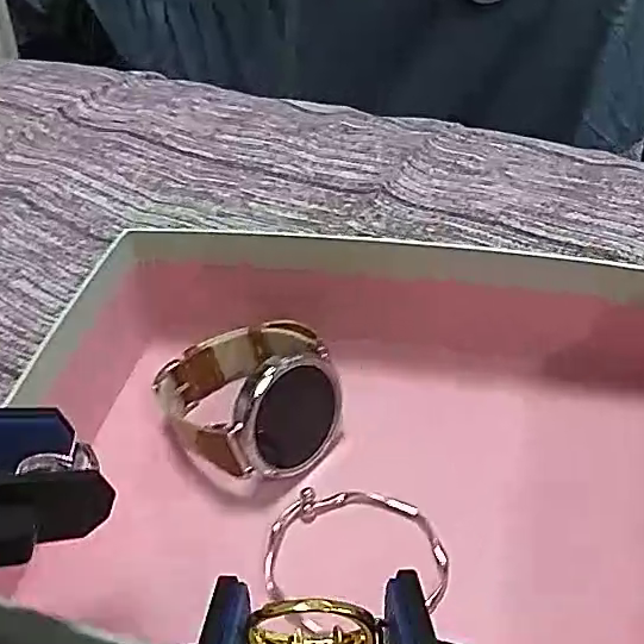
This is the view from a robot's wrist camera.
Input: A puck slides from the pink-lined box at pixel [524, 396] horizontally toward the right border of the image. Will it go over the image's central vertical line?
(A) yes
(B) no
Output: B
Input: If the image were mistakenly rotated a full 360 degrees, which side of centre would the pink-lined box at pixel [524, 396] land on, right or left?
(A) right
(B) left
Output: A
